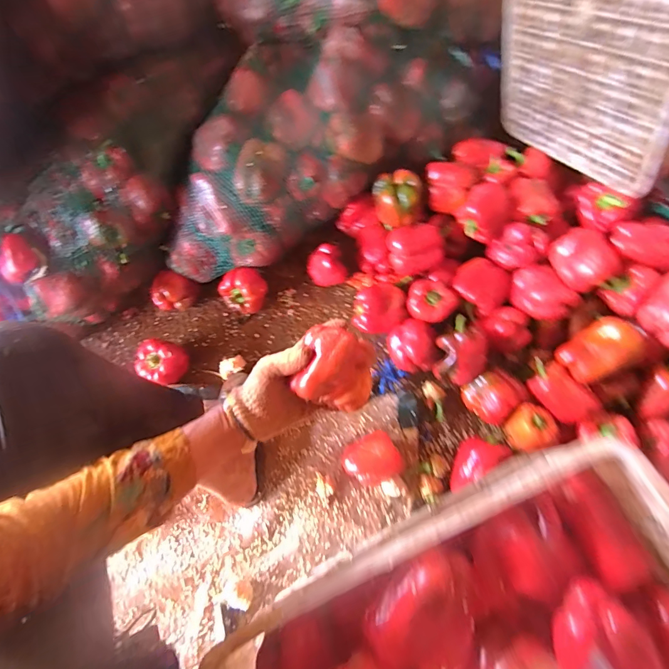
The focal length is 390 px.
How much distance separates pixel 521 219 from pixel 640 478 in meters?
0.51

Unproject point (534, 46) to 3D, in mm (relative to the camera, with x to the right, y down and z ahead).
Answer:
(359, -516, 690)

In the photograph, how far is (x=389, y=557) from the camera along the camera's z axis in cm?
40.8

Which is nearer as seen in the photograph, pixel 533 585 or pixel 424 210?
pixel 533 585

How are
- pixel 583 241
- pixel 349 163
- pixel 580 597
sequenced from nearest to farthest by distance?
pixel 580 597 < pixel 583 241 < pixel 349 163

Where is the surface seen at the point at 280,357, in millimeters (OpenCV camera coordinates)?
(-57, 24, 415)

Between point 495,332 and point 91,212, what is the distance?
76.2 cm

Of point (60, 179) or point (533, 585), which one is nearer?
point (533, 585)

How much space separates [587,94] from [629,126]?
94 mm

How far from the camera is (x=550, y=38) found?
0.65 meters

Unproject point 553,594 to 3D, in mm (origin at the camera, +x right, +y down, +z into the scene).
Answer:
(236, 279, 423)

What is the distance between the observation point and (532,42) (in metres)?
0.69

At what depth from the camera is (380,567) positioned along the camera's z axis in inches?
16.04

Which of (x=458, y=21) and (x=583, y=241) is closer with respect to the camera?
(x=583, y=241)

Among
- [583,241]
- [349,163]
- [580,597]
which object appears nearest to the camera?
[580,597]

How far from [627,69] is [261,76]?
0.63 metres

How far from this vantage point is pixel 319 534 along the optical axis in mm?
698

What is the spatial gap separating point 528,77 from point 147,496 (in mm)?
920

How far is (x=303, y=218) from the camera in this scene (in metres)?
0.84

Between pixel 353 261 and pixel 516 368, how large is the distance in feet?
1.41

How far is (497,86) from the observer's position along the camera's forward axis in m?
0.83

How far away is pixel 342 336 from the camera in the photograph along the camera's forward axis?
419mm

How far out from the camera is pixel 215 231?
761mm
